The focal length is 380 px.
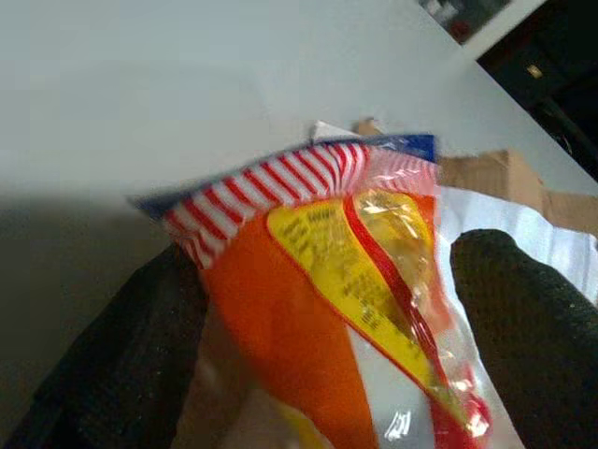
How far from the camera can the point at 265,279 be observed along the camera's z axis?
0.08m

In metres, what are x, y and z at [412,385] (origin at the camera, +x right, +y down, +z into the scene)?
(0.027, 0.039, 0.092)

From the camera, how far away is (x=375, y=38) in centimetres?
31.5

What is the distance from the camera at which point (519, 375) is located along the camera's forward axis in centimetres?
7.3

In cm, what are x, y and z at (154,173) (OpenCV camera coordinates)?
(-4.8, -1.6, 12.4)

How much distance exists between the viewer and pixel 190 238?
0.262 feet

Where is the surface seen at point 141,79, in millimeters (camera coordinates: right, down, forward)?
(-59, -53, 139)

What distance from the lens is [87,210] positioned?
0.339ft

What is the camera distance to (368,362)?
8.6 centimetres

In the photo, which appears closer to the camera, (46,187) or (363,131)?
(46,187)

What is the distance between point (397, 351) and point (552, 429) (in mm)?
33

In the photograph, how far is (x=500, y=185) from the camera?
22.1 centimetres

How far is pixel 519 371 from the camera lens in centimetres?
7.3

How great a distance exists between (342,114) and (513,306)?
0.17m

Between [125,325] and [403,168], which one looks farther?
[403,168]

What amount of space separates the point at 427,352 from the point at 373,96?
0.20 m

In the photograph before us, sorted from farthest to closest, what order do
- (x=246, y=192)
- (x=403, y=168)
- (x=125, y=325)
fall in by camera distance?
(x=403, y=168), (x=246, y=192), (x=125, y=325)

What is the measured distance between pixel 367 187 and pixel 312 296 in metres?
0.04

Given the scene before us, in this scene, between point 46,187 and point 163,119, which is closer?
point 46,187

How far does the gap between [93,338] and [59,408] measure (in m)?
0.01

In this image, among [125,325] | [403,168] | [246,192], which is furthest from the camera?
[403,168]

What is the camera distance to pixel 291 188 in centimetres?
9.1

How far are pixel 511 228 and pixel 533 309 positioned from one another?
0.15m
